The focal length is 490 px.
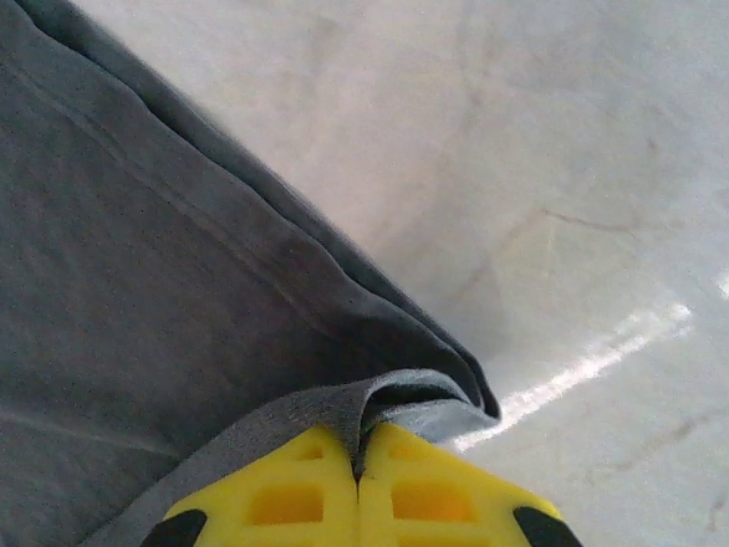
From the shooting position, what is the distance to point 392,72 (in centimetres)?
10.9

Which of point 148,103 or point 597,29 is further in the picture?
point 148,103

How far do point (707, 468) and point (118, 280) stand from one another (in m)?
0.183

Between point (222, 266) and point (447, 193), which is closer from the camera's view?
point (447, 193)

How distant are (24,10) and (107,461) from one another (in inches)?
6.80

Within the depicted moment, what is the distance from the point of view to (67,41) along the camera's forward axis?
0.131 meters

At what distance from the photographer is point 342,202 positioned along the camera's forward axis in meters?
0.128

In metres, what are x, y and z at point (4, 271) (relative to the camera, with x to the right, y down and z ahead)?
(-0.141, -0.001, 0.185)

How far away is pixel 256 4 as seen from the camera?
0.112 m

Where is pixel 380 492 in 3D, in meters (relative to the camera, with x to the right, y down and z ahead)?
(0.002, 0.030, 0.067)

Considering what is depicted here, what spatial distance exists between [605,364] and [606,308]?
1.6 centimetres

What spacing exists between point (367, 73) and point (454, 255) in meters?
0.048

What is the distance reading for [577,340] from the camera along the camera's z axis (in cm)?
12.3

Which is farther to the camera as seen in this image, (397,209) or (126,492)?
(126,492)

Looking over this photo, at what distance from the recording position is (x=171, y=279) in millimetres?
156

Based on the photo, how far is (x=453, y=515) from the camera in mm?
71

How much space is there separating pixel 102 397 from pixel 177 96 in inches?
5.04

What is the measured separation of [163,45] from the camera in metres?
0.125

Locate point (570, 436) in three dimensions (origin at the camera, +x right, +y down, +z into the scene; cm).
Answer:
(5.7, 4.5, 13.6)

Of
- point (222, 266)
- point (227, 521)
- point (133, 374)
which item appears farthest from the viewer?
point (133, 374)

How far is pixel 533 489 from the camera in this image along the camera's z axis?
14.9cm

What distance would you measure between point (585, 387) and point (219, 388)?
115 millimetres

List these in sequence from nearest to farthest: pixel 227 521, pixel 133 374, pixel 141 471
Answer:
pixel 227 521 → pixel 133 374 → pixel 141 471
